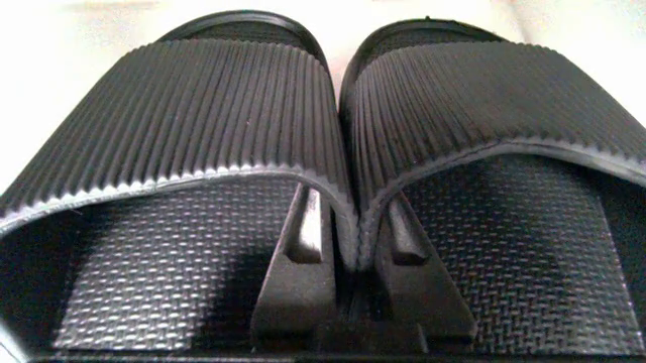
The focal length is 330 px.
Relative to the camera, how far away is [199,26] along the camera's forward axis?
0.155 m

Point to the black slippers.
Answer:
[202,120]

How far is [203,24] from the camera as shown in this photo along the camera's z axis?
6.14 inches

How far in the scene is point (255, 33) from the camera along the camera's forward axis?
0.514 feet

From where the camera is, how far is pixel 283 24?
0.523ft

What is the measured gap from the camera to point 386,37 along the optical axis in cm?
15.4
